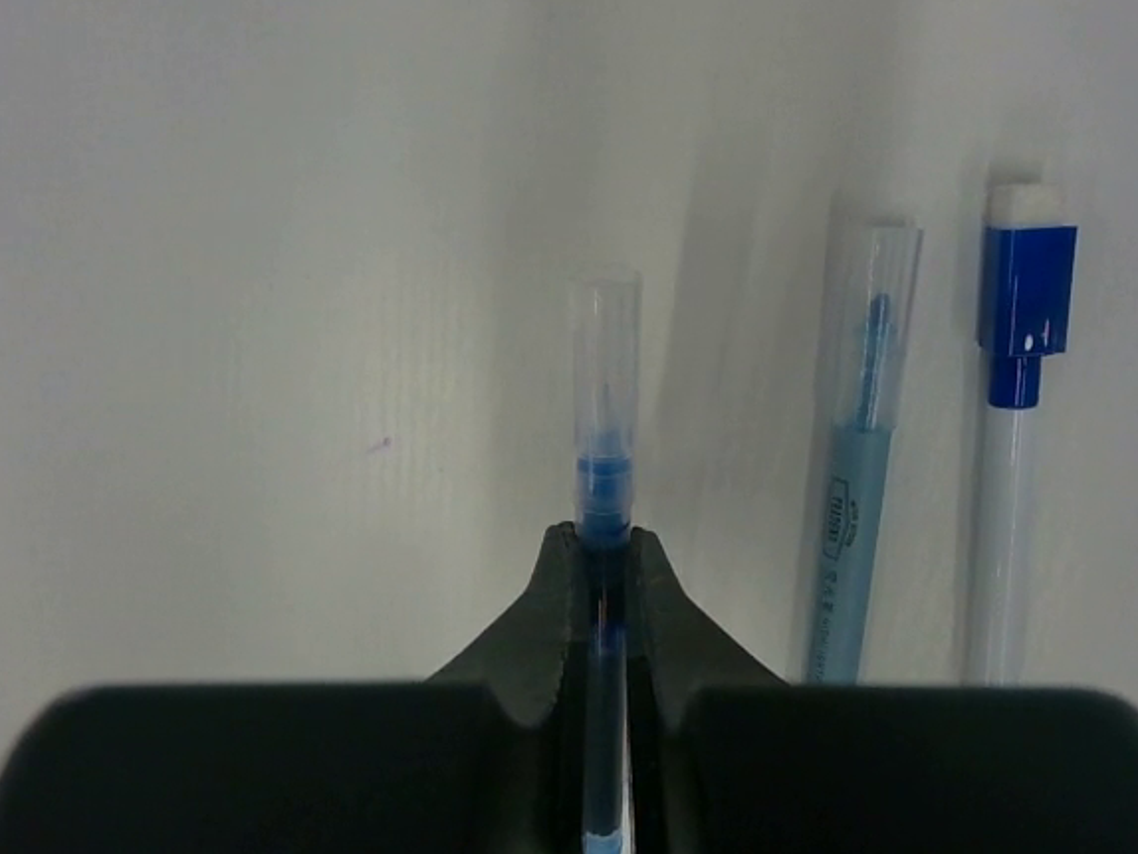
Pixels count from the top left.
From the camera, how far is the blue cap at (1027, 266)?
The camera is 13.5 centimetres from the blue cap at (1027, 266).
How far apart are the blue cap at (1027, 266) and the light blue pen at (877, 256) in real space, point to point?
Somewhere around 2.6 centimetres.
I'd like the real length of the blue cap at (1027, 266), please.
Best guess, 3.3 centimetres.
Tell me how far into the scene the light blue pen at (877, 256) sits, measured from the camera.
Depth: 14.7 centimetres.
